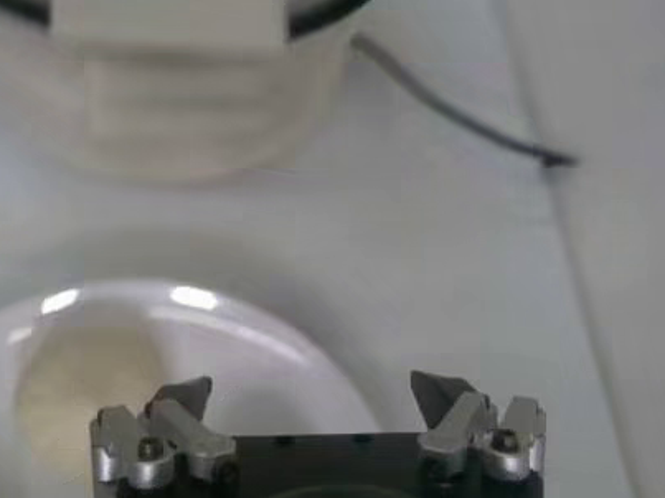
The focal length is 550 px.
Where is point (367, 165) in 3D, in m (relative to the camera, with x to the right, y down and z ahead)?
(0.026, -0.063, 0.423)

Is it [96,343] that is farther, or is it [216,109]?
[96,343]

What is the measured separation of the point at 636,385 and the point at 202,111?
34.9 centimetres

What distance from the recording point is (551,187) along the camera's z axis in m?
0.46

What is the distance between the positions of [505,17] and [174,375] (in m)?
0.44

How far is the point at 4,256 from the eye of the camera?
32.5 cm

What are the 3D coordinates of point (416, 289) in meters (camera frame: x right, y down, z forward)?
(0.060, 0.029, 0.394)

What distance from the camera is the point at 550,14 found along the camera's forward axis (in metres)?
0.49

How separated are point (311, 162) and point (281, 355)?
0.505ft

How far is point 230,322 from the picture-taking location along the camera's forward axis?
0.33 meters

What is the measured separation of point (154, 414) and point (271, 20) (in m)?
0.14

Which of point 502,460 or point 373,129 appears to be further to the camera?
point 373,129

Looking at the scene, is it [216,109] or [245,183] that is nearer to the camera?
[216,109]

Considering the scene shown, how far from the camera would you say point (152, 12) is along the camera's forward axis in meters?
0.19

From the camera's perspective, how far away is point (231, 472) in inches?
5.62

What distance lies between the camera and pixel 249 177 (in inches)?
15.47

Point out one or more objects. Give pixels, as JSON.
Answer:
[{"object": "black cord", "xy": [452, 116]}]

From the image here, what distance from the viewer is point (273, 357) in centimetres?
32.9
